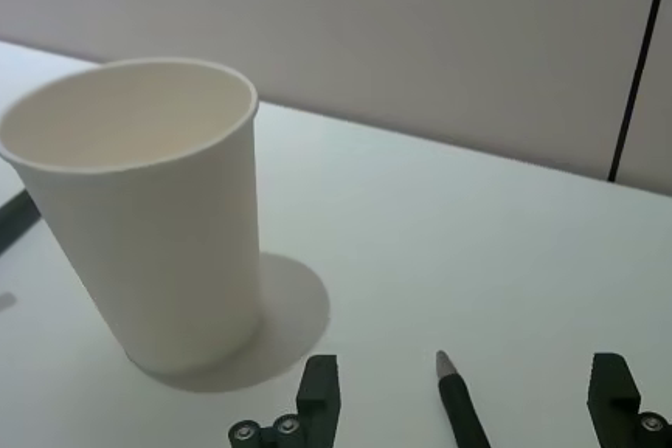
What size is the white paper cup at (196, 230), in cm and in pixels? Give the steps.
Physical span ~ 12.7 cm
Opposite edges: (94, 70), (257, 325)
Span in the image = sqrt((257 - 94)**2 + (325 - 70)**2) = 303 px
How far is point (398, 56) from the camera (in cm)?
41.8
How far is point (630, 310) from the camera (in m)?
0.31
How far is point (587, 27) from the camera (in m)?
0.36
